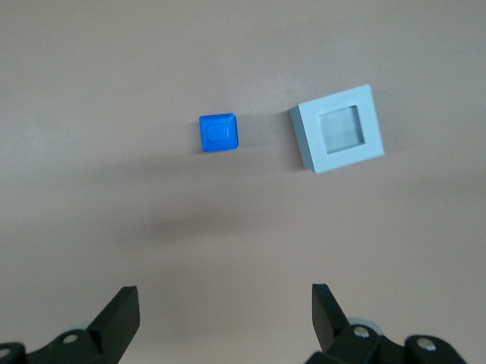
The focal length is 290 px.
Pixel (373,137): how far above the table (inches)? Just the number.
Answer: 3.0
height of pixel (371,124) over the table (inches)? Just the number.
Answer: 3.0
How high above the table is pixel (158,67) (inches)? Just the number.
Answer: 0.0
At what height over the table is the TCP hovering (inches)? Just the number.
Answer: 11.7
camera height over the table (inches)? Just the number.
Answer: 17.5
